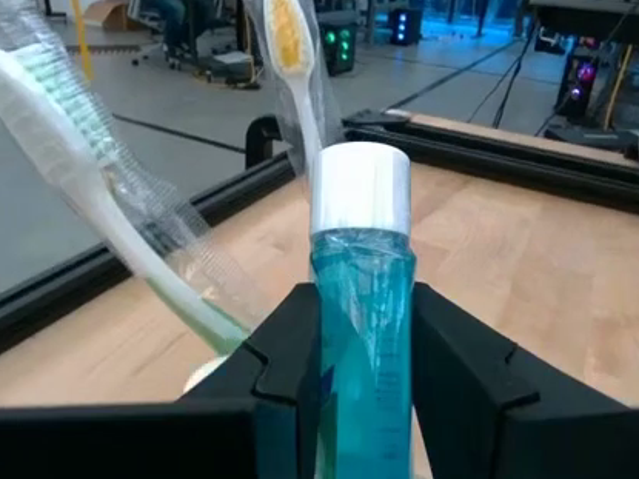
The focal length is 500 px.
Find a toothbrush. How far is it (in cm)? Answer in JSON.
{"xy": [43, 103], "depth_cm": 9.5}
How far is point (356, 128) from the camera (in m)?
0.532
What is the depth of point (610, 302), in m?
0.306
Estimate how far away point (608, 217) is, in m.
0.414
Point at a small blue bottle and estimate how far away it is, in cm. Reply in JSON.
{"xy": [362, 256], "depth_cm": 9.5}
